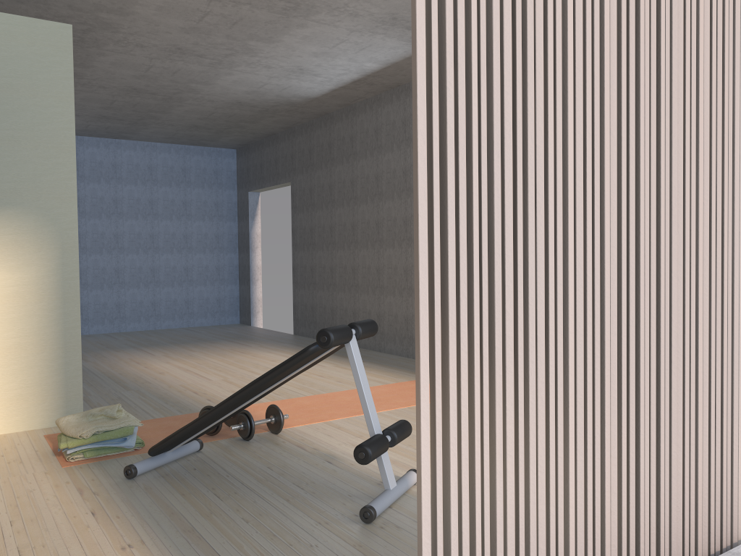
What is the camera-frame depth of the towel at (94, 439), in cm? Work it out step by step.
Opposite edges: (58, 442), (133, 430)
Physical span across the line of sight: about 40.9 cm
Apparent span = sqrt((133 - 58)^2 + (442 - 430)^2) = 76 px
Focal length: about 640 px
Depth = focal length * physical span / apparent span = 640 * 40.9 / 76 = 344.4 cm
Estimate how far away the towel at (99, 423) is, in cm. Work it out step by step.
Opposite edges: (60, 430), (131, 413)
Physical span across the line of sight: about 39.7 cm
Apparent span = sqrt((131 - 60)^2 + (430 - 413)^2) = 73 px
Depth = focal length * physical span / apparent span = 640 * 39.7 / 73 = 348.1 cm
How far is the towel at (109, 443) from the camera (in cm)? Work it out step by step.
Opposite edges: (64, 454), (137, 432)
Physical span across the line of sight: about 41.2 cm
Apparent span = sqrt((137 - 64)^2 + (454 - 432)^2) = 76 px
Depth = focal length * physical span / apparent span = 640 * 41.2 / 76 = 346.9 cm
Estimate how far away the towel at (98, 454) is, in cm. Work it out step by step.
Opposite edges: (67, 461), (140, 448)
Physical span across the line of sight: about 40.6 cm
Apparent span = sqrt((140 - 67)^2 + (461 - 448)^2) = 74 px
Depth = focal length * physical span / apparent span = 640 * 40.6 / 74 = 351.1 cm
